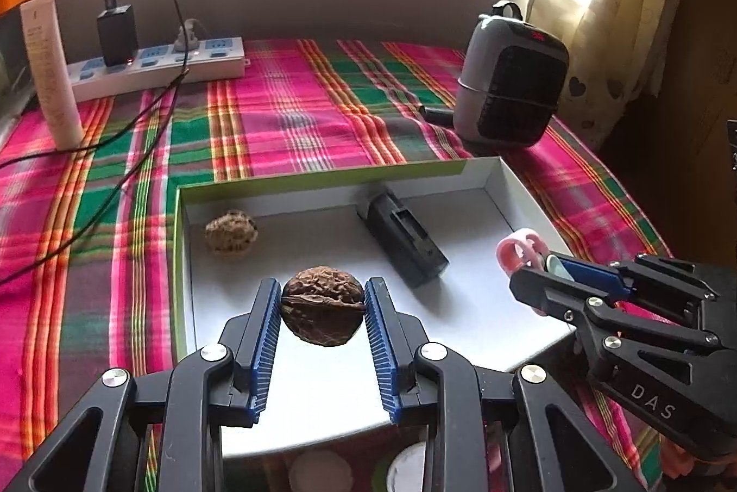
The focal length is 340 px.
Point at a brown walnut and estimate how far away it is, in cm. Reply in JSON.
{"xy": [322, 311], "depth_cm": 10.8}
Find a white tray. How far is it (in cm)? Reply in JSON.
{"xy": [501, 173], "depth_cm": 24.3}
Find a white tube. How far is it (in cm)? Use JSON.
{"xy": [50, 73], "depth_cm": 19.7}
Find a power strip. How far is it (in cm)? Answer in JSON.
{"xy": [159, 68], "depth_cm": 31.8}
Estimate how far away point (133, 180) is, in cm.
23.0
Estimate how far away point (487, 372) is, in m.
0.072
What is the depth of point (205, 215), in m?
0.203
